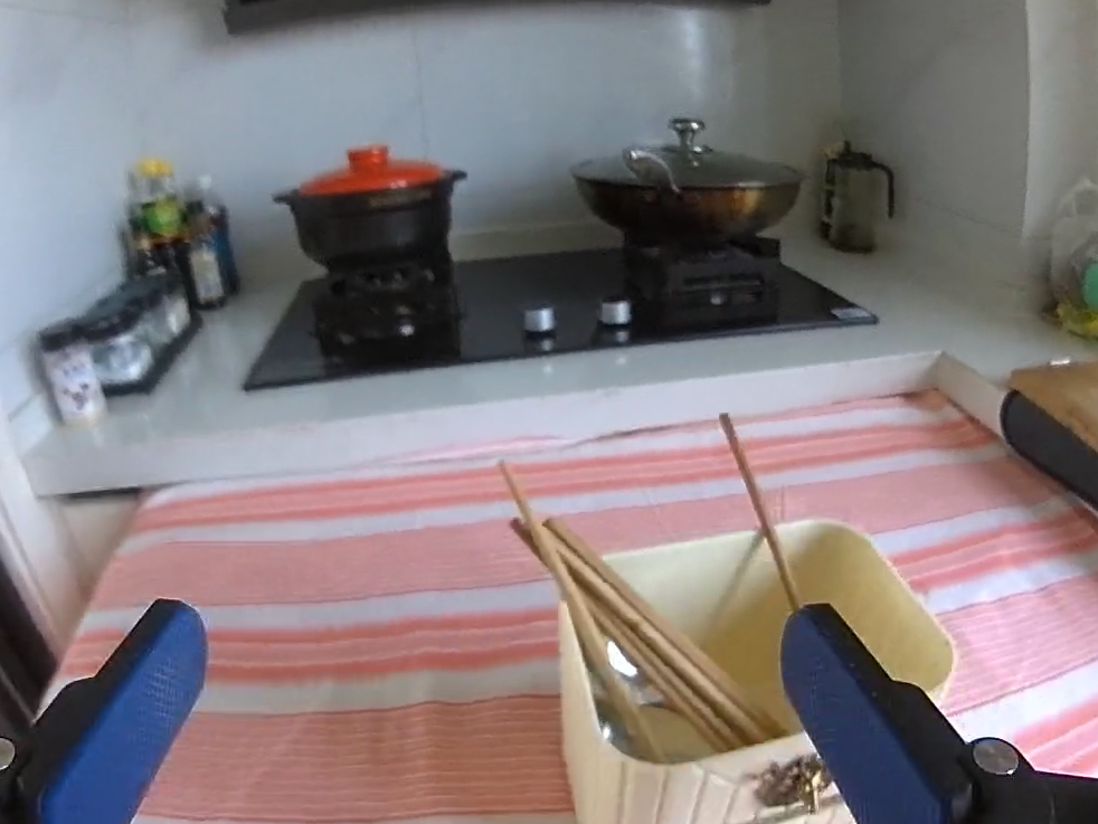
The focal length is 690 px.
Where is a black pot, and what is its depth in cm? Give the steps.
Pixel: (405, 223)
Opposite edges: (297, 231), (449, 213)
Span in the image = √((449 - 297)² + (231 - 213)²) = 153 px
True span ≈ 19.2 cm
Distance = focal length · true span / span in the image = 690 · 19.2 / 153 = 86.6 cm
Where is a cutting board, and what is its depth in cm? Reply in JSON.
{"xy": [1082, 394], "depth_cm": 49.6}
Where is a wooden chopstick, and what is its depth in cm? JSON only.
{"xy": [592, 646], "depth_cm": 29.3}
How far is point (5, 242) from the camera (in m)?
0.606
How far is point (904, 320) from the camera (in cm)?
75.5
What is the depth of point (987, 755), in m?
0.063
